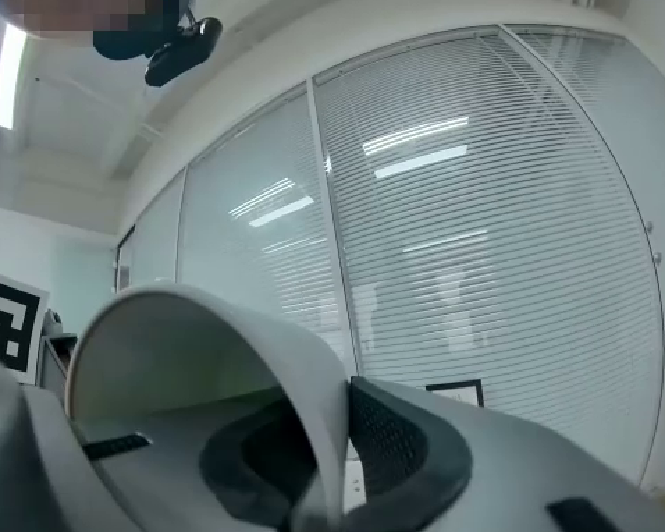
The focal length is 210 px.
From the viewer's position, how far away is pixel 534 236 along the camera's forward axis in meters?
0.458

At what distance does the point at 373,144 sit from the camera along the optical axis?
2.448 feet

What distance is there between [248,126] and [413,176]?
43.81 inches

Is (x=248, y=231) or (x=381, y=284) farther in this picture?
(x=248, y=231)

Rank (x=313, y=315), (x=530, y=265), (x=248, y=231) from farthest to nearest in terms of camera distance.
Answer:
(x=248, y=231), (x=313, y=315), (x=530, y=265)

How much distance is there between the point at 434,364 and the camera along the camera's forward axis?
0.535m

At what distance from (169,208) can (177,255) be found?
0.516 metres

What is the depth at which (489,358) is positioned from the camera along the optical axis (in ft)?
1.539

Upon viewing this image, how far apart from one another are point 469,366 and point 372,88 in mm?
1178

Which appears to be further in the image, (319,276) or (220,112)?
(220,112)

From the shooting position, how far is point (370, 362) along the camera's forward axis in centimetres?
62.0

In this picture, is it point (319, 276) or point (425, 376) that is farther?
point (319, 276)

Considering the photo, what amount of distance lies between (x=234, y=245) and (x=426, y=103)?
104.8 cm

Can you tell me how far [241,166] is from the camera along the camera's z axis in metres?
1.084

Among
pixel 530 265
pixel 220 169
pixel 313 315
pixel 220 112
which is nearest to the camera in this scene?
pixel 530 265

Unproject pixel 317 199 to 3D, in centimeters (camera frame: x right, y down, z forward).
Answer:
(-5.9, -25.9, 80.8)

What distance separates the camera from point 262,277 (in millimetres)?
864

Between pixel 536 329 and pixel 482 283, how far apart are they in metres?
0.212

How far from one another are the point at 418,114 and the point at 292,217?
647mm

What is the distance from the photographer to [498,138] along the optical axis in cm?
53.9

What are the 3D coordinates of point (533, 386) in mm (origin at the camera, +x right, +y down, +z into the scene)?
(569, 340, 390)

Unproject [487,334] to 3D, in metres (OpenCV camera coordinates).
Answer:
(0.436, 0.192, 0.483)

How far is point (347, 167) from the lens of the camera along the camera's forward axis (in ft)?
2.552
